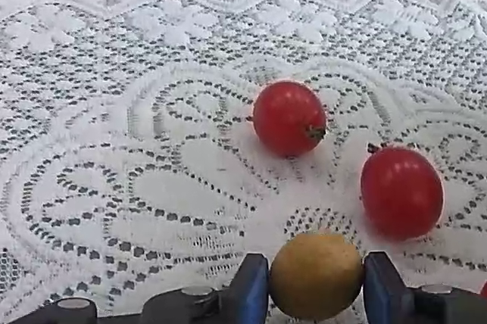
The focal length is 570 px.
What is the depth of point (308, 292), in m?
0.144
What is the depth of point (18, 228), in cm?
17.9
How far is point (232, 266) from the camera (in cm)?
18.5
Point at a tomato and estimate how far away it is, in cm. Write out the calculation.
Pixel: (401, 185)
Opposite edges: (395, 146), (409, 238)
Size in pixels = √((409 − 395)² + (238 − 146)²) = 93 px
Physical size ≈ 3.4 cm
Distance from the camera = focal length × physical size / size in pixels = 570 × 3.4 / 93 = 20.8 cm
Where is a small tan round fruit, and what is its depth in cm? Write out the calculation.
Pixel: (316, 270)
Opposite edges: (316, 234), (316, 321)
Size in pixels = 321 − 234 = 87 px
Physical size ≈ 2.4 cm
Distance from the camera = focal length × physical size / size in pixels = 570 × 2.4 / 87 = 15.7 cm
